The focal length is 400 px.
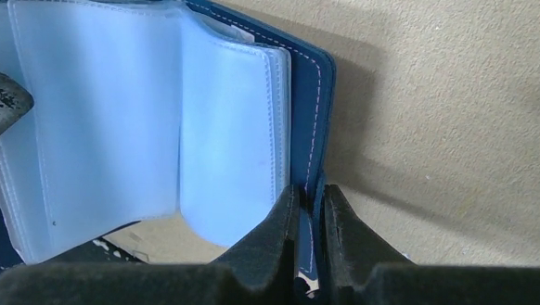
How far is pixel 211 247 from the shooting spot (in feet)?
0.719

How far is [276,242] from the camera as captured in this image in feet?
0.300

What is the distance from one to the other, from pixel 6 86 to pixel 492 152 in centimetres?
15.0

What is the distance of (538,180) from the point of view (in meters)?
0.118

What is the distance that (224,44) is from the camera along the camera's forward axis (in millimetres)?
125

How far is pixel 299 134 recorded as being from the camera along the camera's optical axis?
0.130 meters

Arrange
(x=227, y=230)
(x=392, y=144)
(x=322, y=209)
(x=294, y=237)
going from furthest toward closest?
(x=227, y=230) > (x=392, y=144) > (x=322, y=209) > (x=294, y=237)

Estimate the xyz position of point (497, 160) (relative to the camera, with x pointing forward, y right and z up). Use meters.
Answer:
(0.122, 0.073, -0.003)

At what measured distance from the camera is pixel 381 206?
0.153m

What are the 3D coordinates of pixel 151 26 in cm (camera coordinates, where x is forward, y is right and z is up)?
(13.8, -3.9, 4.2)

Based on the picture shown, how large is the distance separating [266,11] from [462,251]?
113 millimetres

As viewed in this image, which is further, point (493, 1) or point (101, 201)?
point (101, 201)

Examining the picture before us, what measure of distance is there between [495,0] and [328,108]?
2.17 inches

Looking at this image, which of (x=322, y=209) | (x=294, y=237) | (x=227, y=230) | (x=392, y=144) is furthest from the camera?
(x=227, y=230)

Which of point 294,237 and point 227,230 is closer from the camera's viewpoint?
point 294,237

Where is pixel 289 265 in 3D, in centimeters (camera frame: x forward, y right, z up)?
(7.7, 0.4, -2.2)

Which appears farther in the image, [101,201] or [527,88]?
[101,201]

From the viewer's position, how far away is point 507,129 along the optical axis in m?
0.117

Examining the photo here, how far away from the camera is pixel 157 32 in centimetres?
13.9

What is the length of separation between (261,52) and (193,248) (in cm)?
14.3

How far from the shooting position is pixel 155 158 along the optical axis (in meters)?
0.161

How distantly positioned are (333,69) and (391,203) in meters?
0.061

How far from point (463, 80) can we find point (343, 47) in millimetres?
40
